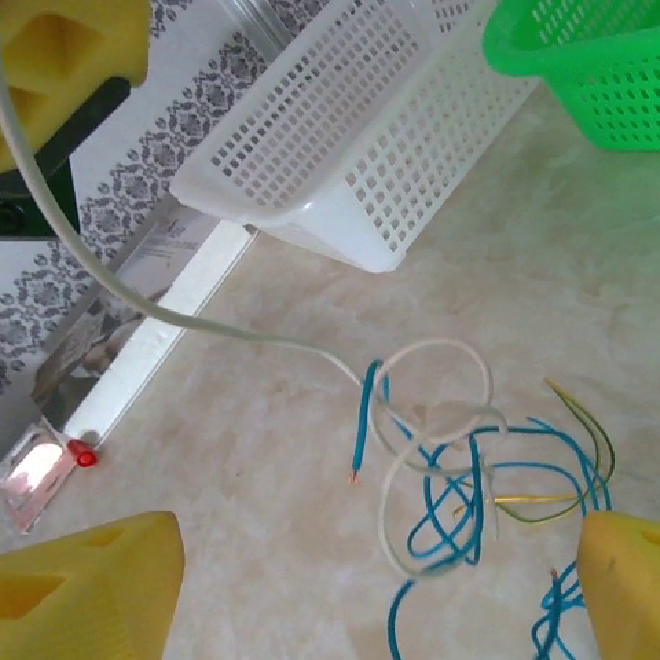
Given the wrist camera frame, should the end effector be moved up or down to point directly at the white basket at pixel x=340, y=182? For the fingers to point right at the white basket at pixel x=340, y=182, the wrist-cam view says move up.
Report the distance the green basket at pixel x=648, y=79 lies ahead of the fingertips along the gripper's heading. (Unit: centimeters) The remaining forward travel before the fingers are even with the green basket at pixel x=648, y=79 is 22.2 centimeters.
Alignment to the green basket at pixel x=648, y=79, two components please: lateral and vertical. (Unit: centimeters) The gripper is lined up with the green basket at pixel x=648, y=79 once it moves 13.3 centimeters right and 7.2 centimeters up.
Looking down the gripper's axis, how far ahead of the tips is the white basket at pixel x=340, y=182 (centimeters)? Projected onto the approach axis, the distance from the fingertips to the white basket at pixel x=340, y=182 comes to 25.2 centimeters.
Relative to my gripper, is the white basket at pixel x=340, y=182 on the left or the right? To bring the tool in line with the white basket at pixel x=340, y=182, nudge it left.
